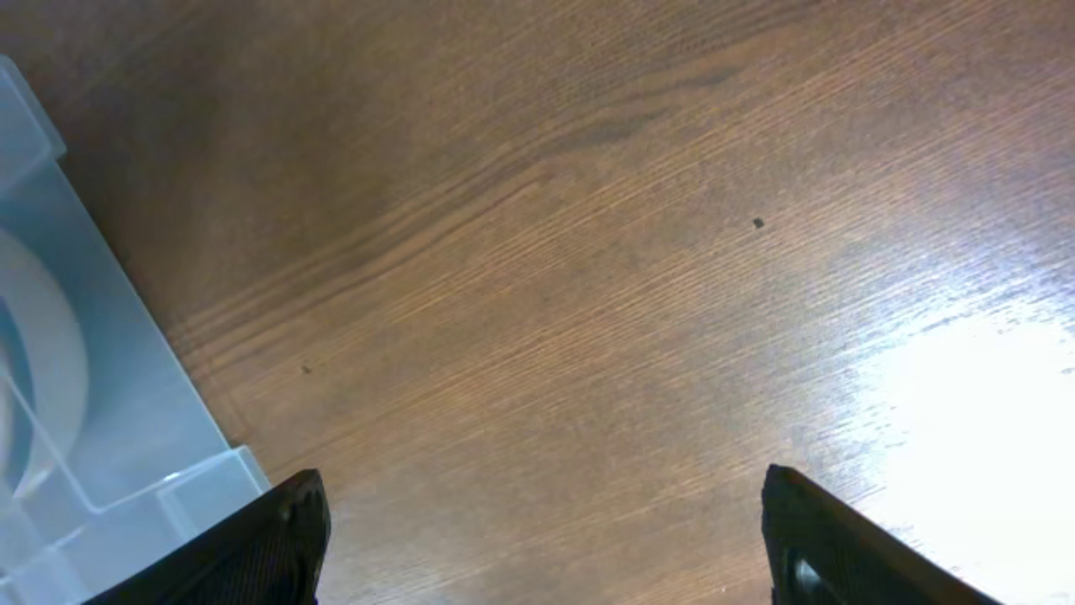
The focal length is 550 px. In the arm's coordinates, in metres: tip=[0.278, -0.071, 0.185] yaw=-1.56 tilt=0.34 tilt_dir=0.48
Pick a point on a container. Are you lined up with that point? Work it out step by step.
Container: pixel (125, 473)
Going straight down, the gripper lands at: (593, 322)
Gap right in the image: about -0.297 m
Gap up in the image: about -0.108 m
Image right, in the arm's axes = (cos(yaw), sin(yaw)) = (cos(-1.56), sin(-1.56)) = (0.011, -1.000)
Image up, in the arm's axes = (-sin(yaw), cos(yaw)) = (1.000, 0.011)
Move = gap right * image right + gap up * image up = -0.297 * (0.011, -1.000) + (-0.108) * (1.000, 0.011) = (-0.111, 0.296) m
Target = tip + move = (0.278, -0.071) + (-0.111, 0.296) = (0.167, 0.225) m
Distance to move = sqrt((-0.111)^2 + 0.296^2) = 0.316 m
Lined up (within 0.02 m)? 0.316 >= 0.02, so no
